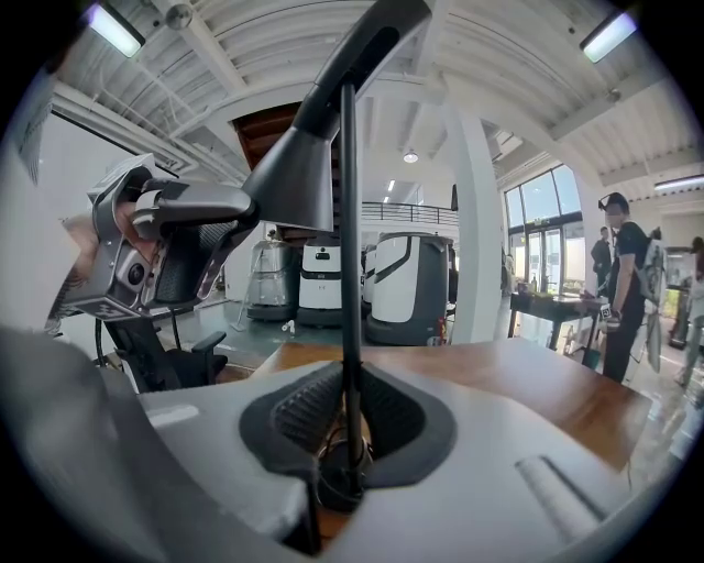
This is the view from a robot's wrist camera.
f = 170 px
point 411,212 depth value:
6.34 m
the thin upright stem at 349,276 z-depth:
0.10 m
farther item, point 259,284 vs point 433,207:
Point 433,207
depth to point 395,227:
6.22 m
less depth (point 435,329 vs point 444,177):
Point 435,329
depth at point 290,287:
2.17 m
